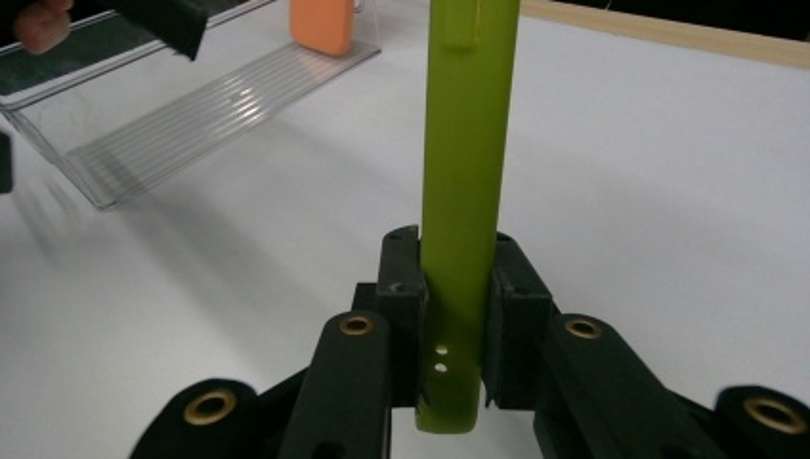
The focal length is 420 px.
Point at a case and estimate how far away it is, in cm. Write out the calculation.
Position in the image: (465, 180)
Opposite edges: (424, 213), (498, 218)
Apparent size = √((498 − 424)² + (218 − 213)²) = 74 px
Actual size ≈ 1.5 cm
Distance from the camera = focal length × actual size ÷ apparent size = 420 × 1.5 ÷ 74 = 8.5 cm
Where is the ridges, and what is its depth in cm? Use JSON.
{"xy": [205, 106], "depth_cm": 32.9}
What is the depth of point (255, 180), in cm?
25.7
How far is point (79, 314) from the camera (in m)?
0.203
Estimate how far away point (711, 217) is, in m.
0.194
